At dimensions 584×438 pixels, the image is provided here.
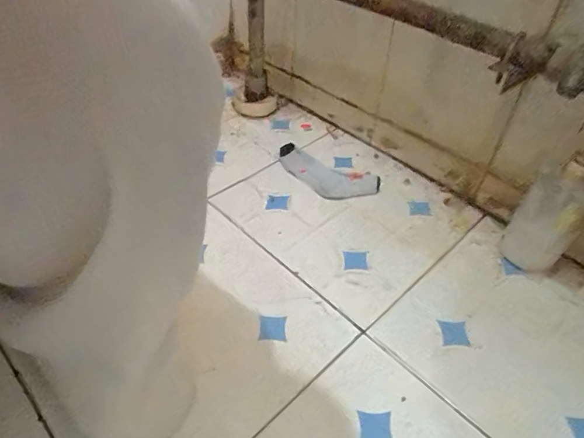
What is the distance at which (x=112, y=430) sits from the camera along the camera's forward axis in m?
0.398

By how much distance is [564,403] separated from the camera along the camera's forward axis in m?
0.445

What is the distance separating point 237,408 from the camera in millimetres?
427

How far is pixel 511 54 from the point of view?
409 millimetres

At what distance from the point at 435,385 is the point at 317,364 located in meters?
0.124

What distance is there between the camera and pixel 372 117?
0.732 m

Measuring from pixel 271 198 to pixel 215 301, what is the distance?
20.4 cm

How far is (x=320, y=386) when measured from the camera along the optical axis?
1.478ft

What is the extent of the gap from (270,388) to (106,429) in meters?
0.155

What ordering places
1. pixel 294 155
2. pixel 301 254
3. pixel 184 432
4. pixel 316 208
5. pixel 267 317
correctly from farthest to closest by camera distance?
pixel 294 155, pixel 316 208, pixel 301 254, pixel 267 317, pixel 184 432

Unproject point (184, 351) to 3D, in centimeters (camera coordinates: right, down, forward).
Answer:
(-11.1, 13.7, 45.6)

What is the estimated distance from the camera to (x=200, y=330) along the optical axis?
1.571 feet

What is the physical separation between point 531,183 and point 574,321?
0.596 ft

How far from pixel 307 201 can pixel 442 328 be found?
263 mm

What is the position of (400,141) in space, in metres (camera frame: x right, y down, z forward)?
(0.176, -0.126, 0.712)

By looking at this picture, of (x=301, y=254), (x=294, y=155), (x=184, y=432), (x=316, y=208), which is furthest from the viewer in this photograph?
(x=294, y=155)

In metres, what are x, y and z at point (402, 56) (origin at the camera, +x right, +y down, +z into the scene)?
(0.164, -0.242, 0.655)

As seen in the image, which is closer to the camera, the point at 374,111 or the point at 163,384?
the point at 163,384

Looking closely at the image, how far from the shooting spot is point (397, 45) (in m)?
0.653

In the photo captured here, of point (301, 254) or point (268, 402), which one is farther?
point (301, 254)

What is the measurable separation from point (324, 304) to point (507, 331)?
21.0 centimetres

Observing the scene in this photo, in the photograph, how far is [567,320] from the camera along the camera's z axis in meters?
0.516
